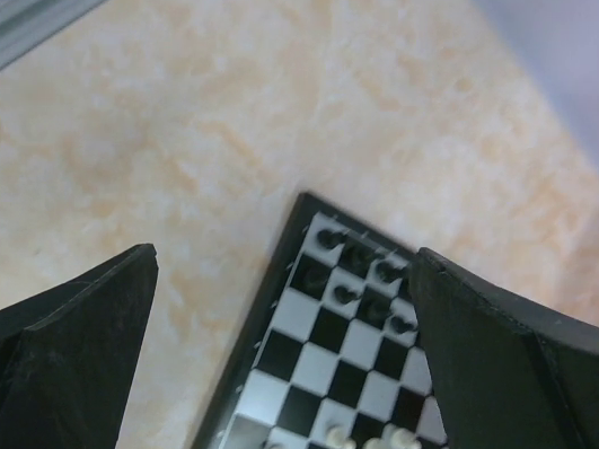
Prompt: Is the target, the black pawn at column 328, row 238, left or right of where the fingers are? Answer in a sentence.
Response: It's right for the black pawn at column 328, row 238.

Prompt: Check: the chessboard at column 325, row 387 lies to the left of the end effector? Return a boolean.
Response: False

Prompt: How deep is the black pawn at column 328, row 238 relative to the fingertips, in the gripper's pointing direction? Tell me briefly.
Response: Around 12.4 cm forward.

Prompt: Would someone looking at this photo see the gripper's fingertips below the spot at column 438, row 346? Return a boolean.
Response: False.

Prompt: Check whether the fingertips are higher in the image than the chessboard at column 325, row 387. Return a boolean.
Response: True.

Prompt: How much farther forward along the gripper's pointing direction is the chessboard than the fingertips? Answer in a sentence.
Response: That'd be 2.9 cm.

